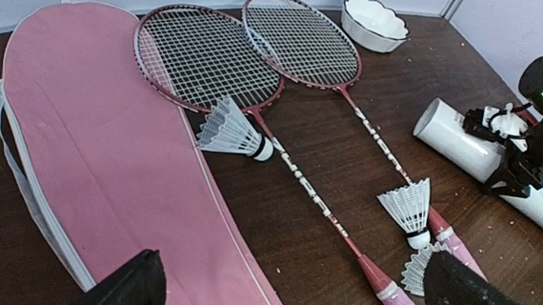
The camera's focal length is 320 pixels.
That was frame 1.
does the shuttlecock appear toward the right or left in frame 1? right
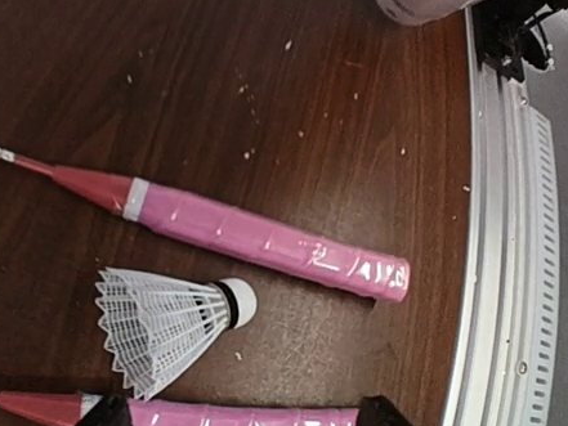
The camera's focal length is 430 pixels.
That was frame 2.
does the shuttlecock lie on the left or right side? left
